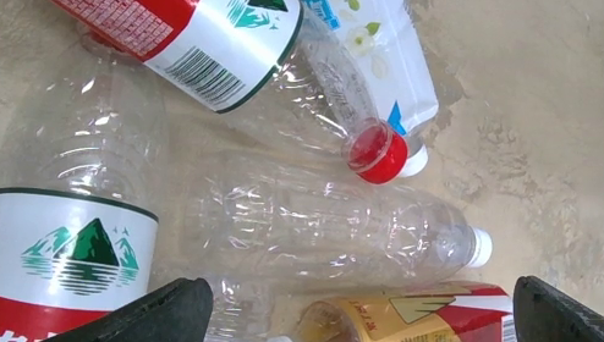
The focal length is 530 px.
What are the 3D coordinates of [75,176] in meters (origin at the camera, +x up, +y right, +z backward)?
(-0.002, -0.080, -0.204)

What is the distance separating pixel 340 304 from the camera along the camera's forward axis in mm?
290

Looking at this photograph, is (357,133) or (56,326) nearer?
(56,326)

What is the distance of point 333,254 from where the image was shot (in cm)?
27.4

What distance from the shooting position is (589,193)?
0.52 m

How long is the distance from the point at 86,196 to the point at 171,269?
0.07m

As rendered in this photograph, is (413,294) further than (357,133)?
Yes

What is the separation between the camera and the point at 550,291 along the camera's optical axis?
11.7 centimetres

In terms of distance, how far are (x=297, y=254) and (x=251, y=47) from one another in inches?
4.12

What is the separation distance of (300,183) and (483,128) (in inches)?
8.79

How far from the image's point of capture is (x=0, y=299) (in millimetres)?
191

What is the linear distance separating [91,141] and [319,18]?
11.1 cm

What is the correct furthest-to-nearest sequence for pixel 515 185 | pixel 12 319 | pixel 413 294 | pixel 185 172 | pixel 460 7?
pixel 515 185, pixel 460 7, pixel 413 294, pixel 185 172, pixel 12 319

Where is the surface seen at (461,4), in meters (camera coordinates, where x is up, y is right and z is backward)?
(0.136, 0.130, -0.420)

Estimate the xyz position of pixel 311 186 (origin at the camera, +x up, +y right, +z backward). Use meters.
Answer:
(-0.008, 0.006, -0.272)

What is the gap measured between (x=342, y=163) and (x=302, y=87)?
0.06m

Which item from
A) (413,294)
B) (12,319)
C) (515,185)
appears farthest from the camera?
(515,185)

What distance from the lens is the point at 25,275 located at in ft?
0.64

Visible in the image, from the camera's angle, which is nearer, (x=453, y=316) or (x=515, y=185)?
(x=453, y=316)

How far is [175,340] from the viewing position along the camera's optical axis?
5.07 inches

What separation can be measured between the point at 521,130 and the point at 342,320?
0.27 m

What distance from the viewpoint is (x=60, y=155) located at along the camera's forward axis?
0.21 m

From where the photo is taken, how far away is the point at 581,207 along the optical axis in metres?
0.51
